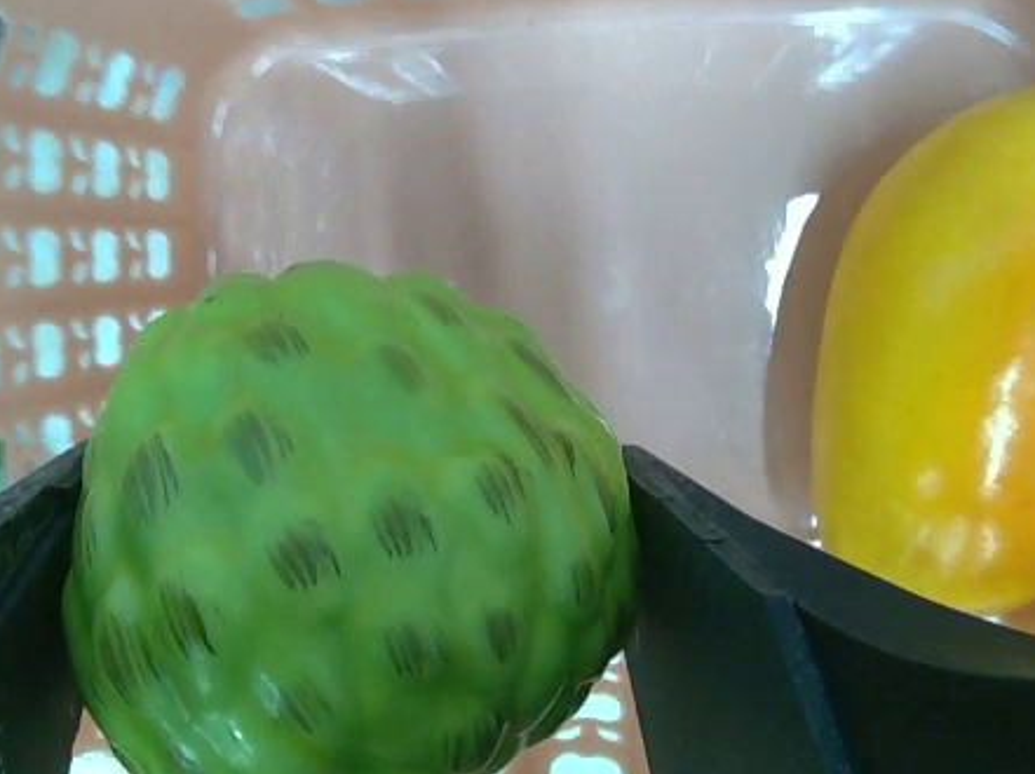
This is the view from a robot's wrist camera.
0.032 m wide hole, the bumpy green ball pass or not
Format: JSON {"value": false}
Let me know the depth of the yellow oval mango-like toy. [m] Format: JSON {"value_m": 0.181}
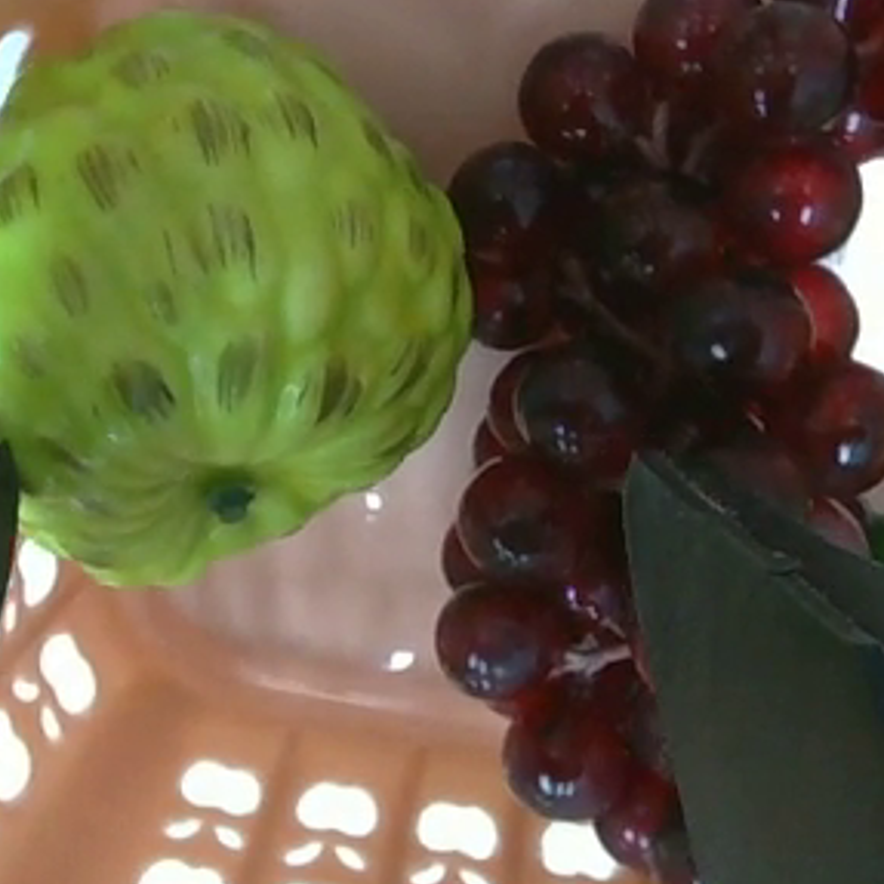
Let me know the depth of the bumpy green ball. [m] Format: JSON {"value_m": 0.133}
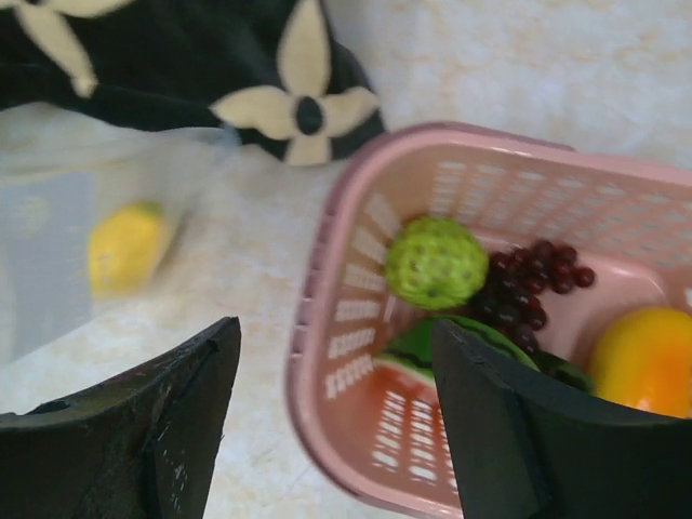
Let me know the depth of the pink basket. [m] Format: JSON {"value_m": 0.257}
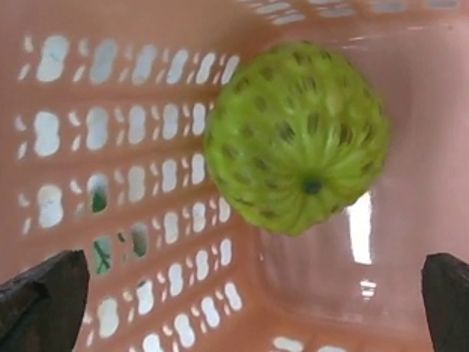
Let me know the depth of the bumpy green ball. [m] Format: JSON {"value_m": 0.214}
